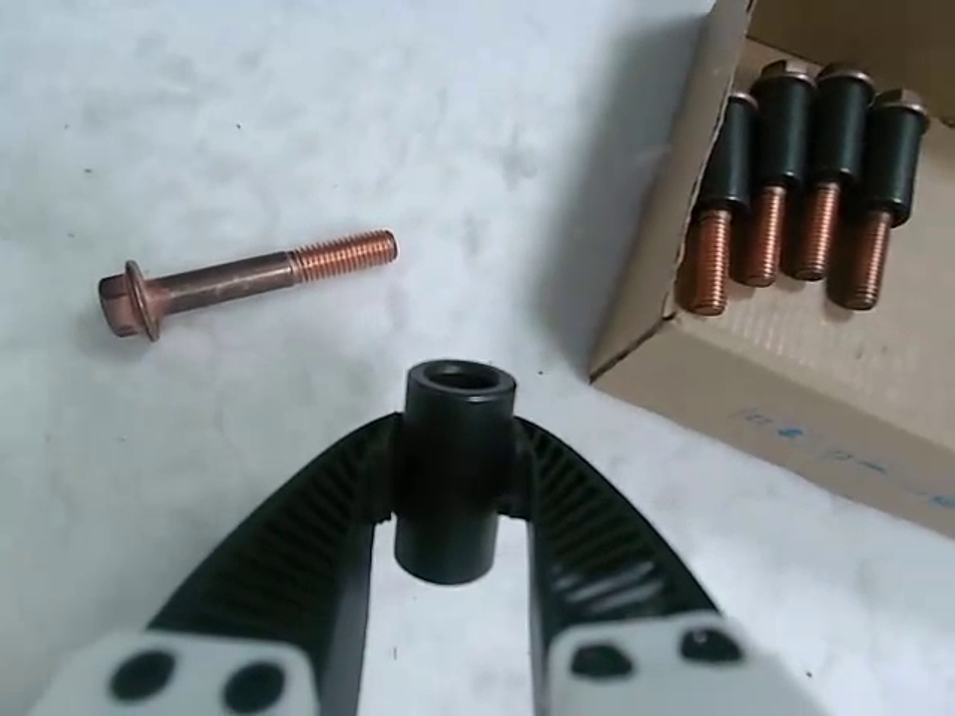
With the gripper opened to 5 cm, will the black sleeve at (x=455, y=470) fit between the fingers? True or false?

True.

